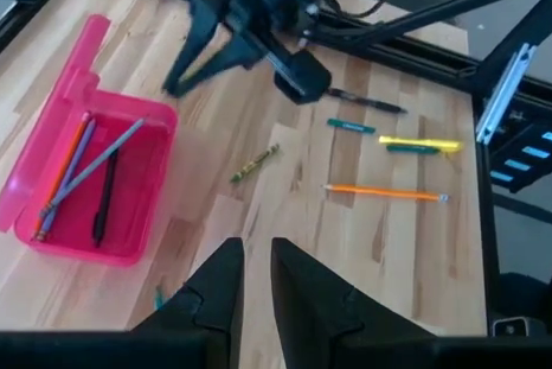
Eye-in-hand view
Q1. From the wrist camera, does the black pen at pixel column 102, row 214 show up left or right of the gripper?
[a] right
[b] left
A1. b

Q2. How far ahead of the fingertips, along the approach axis, is the black pen at pixel column 102, row 214?
[a] 31.9 cm
[b] 59.3 cm
A2. a

